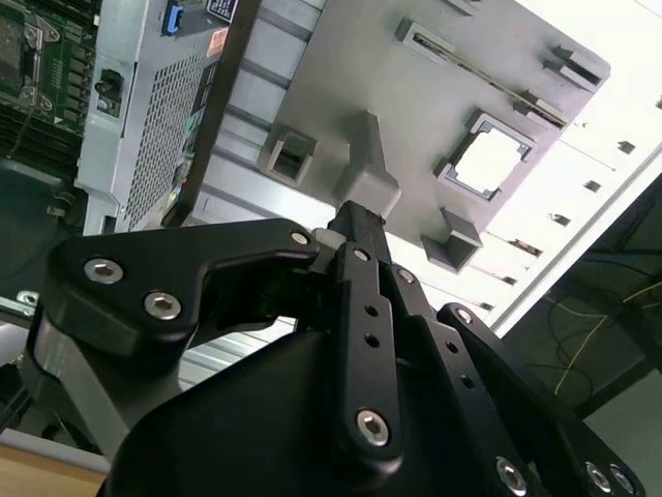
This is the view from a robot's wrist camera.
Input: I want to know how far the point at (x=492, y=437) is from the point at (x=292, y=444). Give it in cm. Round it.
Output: 4 cm
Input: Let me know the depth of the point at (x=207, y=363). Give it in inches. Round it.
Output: 20 in
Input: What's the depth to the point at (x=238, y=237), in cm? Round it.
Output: 10 cm
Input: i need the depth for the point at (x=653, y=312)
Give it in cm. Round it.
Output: 145 cm
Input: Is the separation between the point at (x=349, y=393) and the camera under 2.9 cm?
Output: no
